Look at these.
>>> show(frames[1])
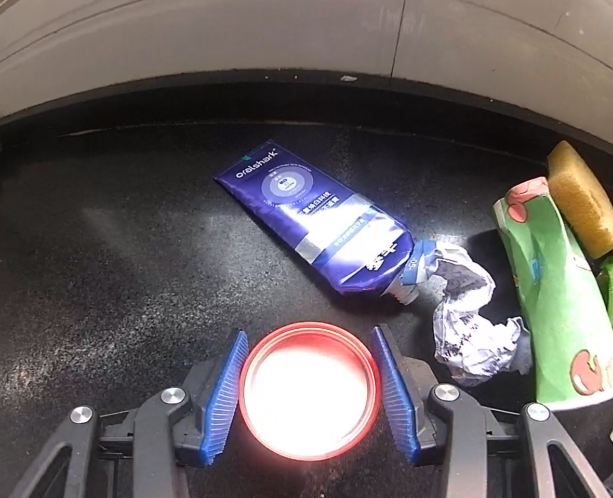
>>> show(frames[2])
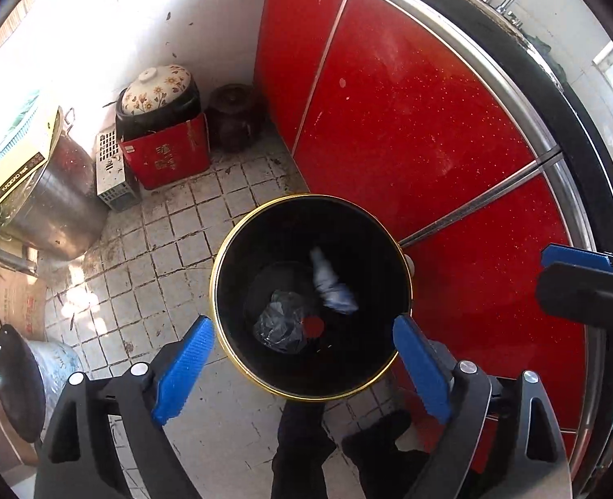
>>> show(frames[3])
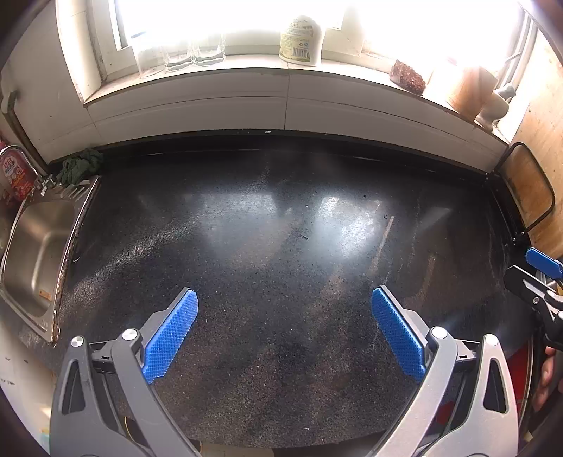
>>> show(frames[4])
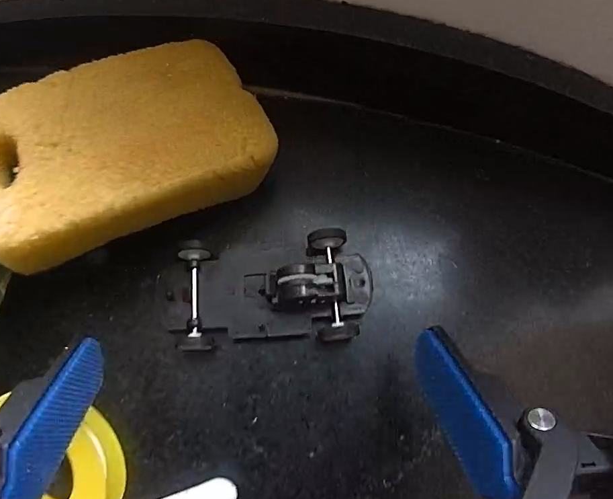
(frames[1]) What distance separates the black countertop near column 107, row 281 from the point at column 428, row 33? About 0.273 m
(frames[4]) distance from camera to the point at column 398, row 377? About 0.138 m
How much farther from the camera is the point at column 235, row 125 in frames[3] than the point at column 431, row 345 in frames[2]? 0.307 m
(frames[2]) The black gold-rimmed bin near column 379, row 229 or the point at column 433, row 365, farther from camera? The black gold-rimmed bin near column 379, row 229
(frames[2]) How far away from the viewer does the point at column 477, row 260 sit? About 0.290 m
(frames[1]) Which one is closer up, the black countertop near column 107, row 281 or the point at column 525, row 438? The point at column 525, row 438
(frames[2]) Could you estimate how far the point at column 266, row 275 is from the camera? About 0.473 m
